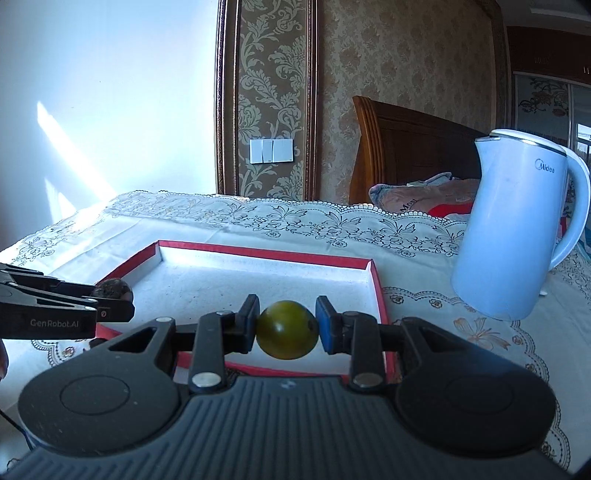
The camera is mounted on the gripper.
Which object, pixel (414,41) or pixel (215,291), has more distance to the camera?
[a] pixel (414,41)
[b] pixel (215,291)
a
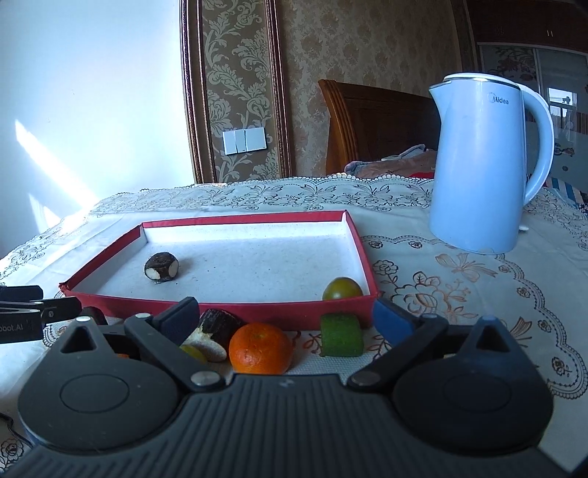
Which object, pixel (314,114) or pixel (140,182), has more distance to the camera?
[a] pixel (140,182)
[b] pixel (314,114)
b
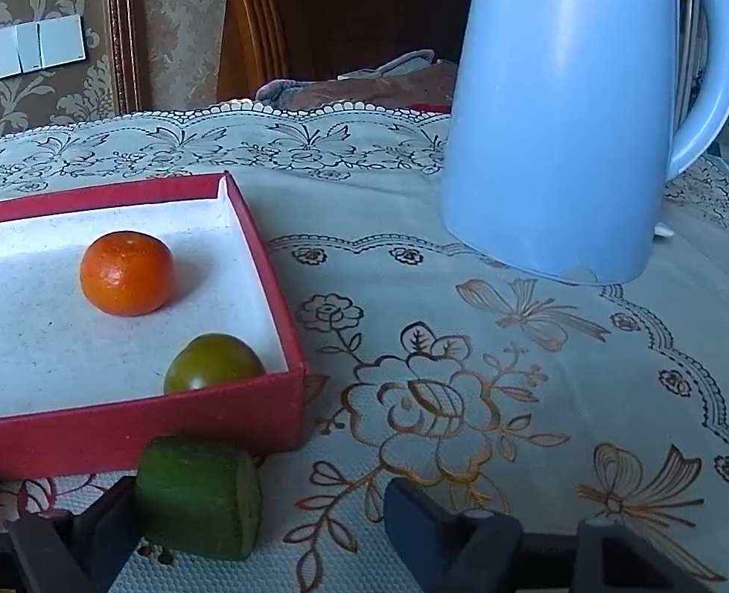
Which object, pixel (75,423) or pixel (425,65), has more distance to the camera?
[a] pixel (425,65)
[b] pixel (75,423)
a
